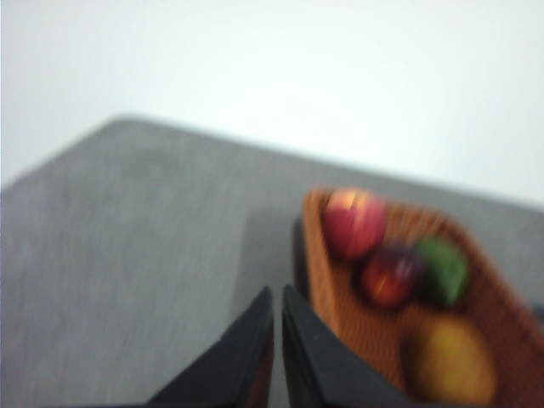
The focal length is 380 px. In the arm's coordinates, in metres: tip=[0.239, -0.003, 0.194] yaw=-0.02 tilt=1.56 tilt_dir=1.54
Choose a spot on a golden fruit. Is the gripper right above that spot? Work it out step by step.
Golden fruit: pixel (450, 361)
Where the gripper would land: below the picture
Offset right in the picture ≈ 0.149 m
Offset up in the picture ≈ 0.114 m
Picture right, in the arm's axes = (cos(yaw), sin(yaw)) = (cos(-0.02), sin(-0.02)) = (1.000, -0.020)
Picture up, in the arm's axes = (-sin(yaw), cos(yaw)) = (0.020, 1.000)
Move = offset right · picture right + offset up · picture up = 0.149 · (1.000, -0.020) + 0.114 · (0.020, 1.000) = (0.151, 0.111) m
Goal = tip + move = (0.239, -0.003) + (0.151, 0.111) = (0.390, 0.108) m
Length of the move = √(0.151² + 0.111²) = 0.187 m
Lined up (within 0.02 m)? 0.187 ≥ 0.02, so no
